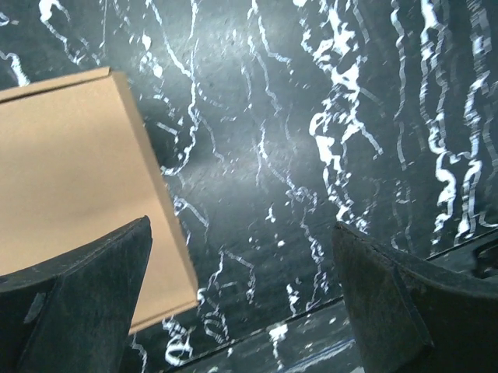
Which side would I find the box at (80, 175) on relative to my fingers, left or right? left
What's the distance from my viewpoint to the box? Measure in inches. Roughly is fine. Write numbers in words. eight inches
